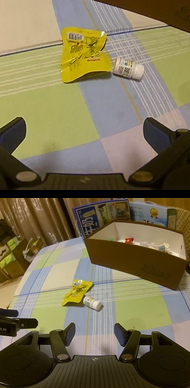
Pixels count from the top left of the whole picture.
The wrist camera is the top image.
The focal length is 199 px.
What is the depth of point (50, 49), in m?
0.334
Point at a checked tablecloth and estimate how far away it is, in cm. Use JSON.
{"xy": [15, 30], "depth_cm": 34.3}
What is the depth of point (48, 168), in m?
0.234
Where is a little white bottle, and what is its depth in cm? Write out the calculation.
Position in the image: (128, 68)
Opposite edges: (114, 65), (143, 73)
Span in the image = √((143 − 114)² + (73 − 65)²) = 30 px
Physical span ≈ 4.9 cm
Distance = focal length × physical span / span in the image = 199 × 4.9 / 30 = 32.5 cm
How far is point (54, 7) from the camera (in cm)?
38.8
